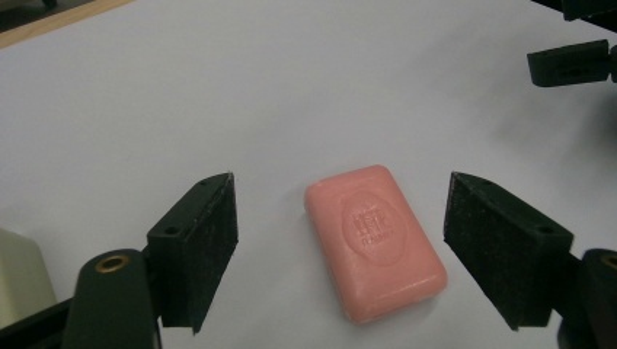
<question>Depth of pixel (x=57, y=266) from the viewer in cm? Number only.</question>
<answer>18.0</answer>
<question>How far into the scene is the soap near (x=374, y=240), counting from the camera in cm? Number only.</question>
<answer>15.9</answer>
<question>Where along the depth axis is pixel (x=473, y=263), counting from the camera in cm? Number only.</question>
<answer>8.7</answer>
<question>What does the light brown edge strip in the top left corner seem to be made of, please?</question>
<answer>Wood</answer>
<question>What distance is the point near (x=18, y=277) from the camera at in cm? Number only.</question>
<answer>15.3</answer>
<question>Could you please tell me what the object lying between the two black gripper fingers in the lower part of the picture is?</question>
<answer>A bar of soap</answer>
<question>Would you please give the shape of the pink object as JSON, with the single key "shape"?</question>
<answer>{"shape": "rounded rectangle"}</answer>
